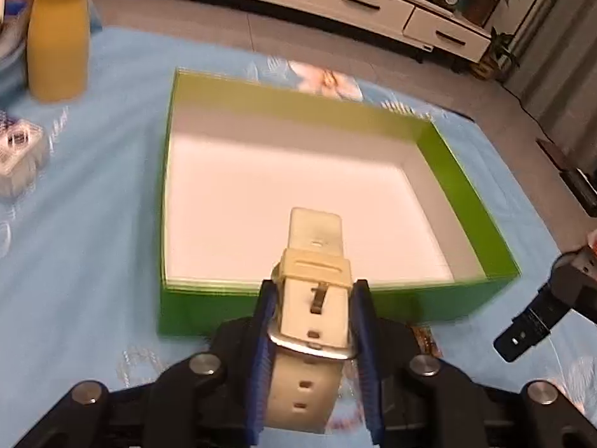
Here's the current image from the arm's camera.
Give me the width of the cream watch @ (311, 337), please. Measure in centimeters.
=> Roughly 2.0 centimeters
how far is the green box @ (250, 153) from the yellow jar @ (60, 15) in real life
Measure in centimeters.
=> Roughly 23.2 centimeters
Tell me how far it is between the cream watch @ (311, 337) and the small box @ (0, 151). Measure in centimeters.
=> Roughly 28.0 centimeters
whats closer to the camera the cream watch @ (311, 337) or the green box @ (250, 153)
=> The cream watch
